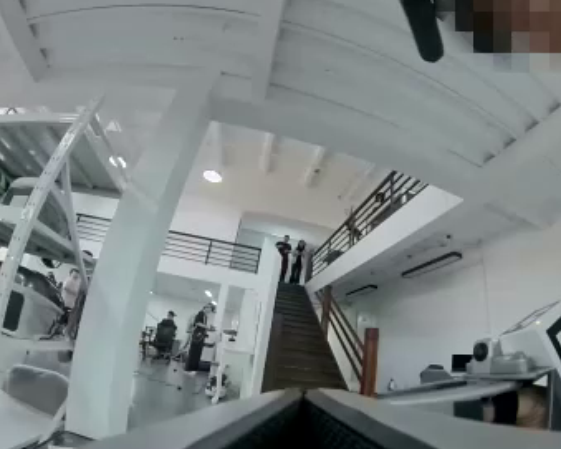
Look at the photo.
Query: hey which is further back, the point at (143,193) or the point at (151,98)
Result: the point at (151,98)
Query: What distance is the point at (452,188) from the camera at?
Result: 2.05 meters
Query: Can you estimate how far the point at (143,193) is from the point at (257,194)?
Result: 6.14 meters
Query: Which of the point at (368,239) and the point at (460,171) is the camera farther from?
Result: the point at (368,239)
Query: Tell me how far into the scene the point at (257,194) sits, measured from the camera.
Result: 7.32 meters
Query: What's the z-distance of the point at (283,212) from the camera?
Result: 7.21 meters
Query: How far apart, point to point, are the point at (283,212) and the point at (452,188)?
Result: 5.37 meters
